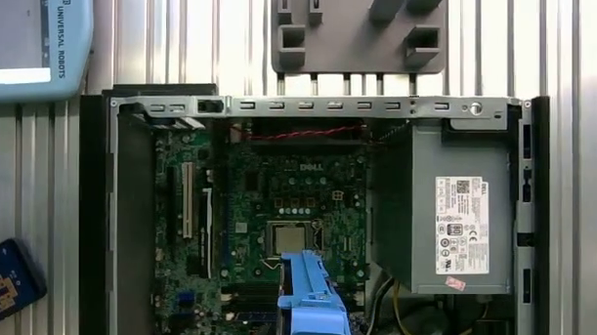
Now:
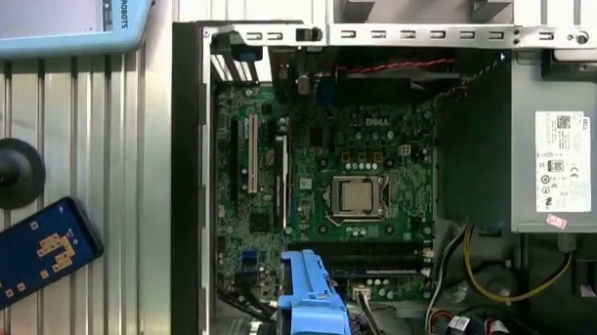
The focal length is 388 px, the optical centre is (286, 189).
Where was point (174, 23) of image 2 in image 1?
[81, 96]
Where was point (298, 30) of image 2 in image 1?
[200, 102]
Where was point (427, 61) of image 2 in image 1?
[328, 129]
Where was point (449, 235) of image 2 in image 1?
[383, 277]
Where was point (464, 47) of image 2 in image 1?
[362, 116]
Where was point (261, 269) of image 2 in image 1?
[196, 311]
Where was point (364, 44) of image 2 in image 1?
[263, 115]
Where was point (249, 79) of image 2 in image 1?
[184, 127]
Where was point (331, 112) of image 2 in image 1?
[266, 158]
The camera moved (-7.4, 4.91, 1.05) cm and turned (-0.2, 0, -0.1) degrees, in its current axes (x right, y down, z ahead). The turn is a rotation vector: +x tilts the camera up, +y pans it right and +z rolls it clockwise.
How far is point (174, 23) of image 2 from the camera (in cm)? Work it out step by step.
Match in image 1: (81, 96)
Lens distortion: small
Corrected for the turn = (81, 96) rotated by (0.2, 0, 0.1) degrees = (81, 94)
Shift in x = 81 - 174 = -93 px
Pixels from centre = 81 - 286 = -205 px
Depth = (focal length * move right - pixels from centre * move ahead) / shift = (388 * (-7.4) - (-205) * 1.05) / (-93) = (-2871.2 - (-215.25)) / (-93) = -2655.95 / (-93) = 28.6 cm
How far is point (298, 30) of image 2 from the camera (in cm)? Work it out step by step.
Match in image 1: (200, 102)
Lens distortion: small
Corrected for the turn = (200, 102) rotated by (0.2, 0, 0.1) degrees = (200, 100)
Shift in x = 200 - 298 = -98 px
Pixels from centre = 200 - 286 = -86 px
Depth = (focal length * move right - pixels from centre * move ahead) / shift = (388 * (-7.4) - (-86) * 1.05) / (-98) = (-2871.2 - (-90.3)) / (-98) = -2780.9 / (-98) = 28.4 cm
